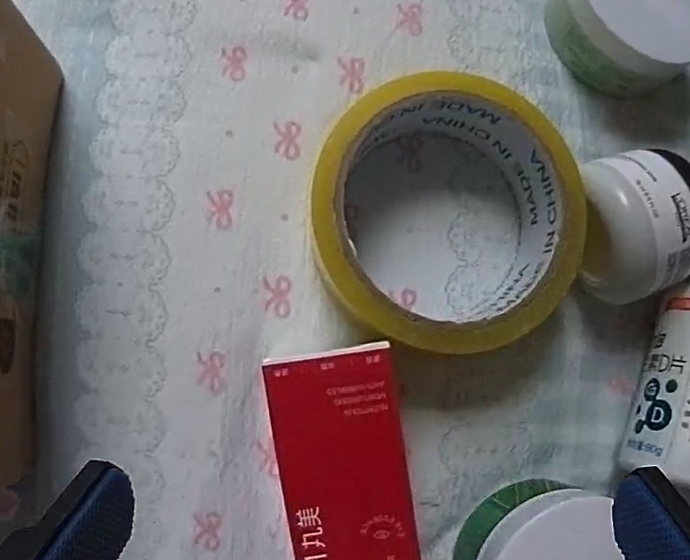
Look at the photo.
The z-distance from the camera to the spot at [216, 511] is 0.203 metres.
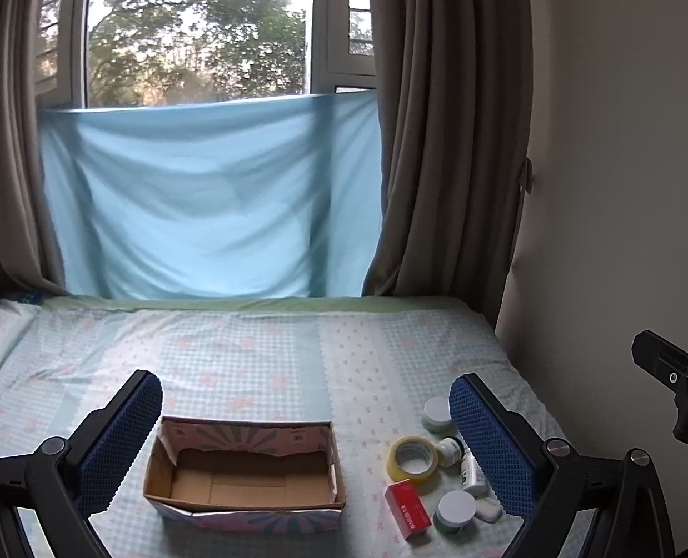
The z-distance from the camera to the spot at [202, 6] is 0.801 metres.
